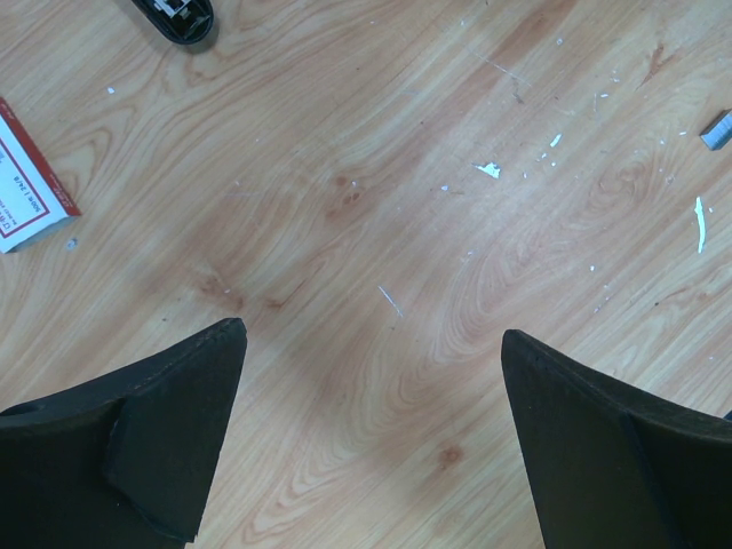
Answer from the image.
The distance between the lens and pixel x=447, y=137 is 25.0 centimeters.
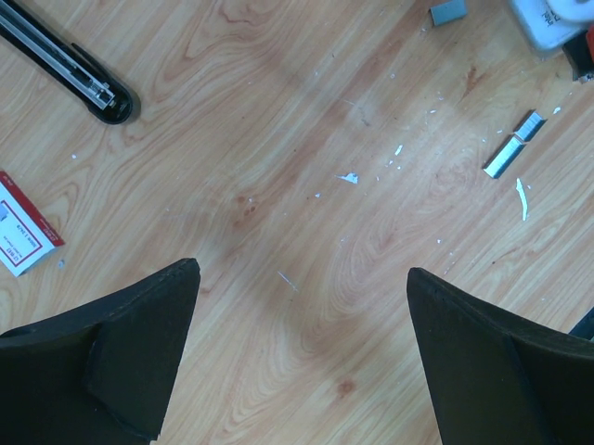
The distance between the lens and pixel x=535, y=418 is 6.6 centimeters.
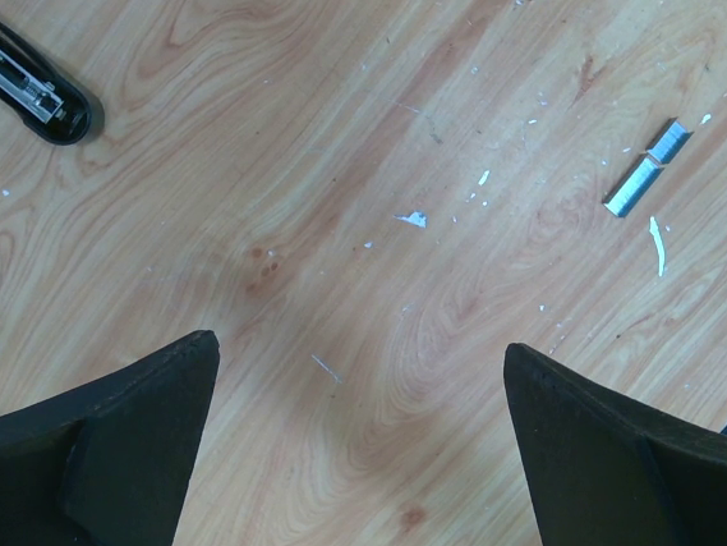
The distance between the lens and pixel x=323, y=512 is 28.4 centimeters.
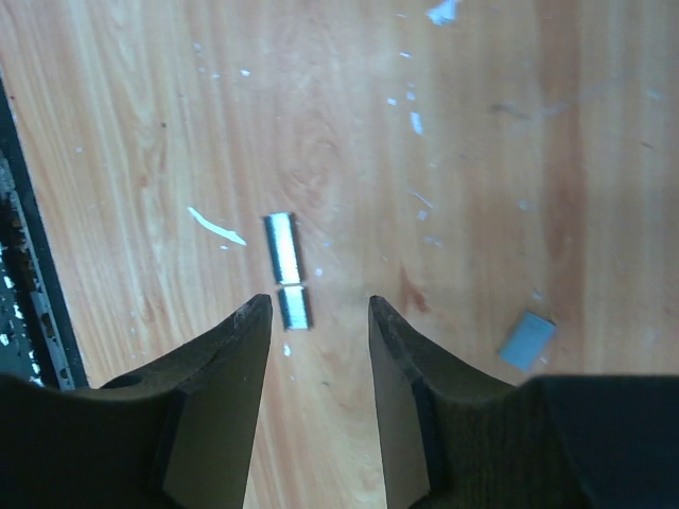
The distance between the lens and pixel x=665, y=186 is 15.2 centimeters.
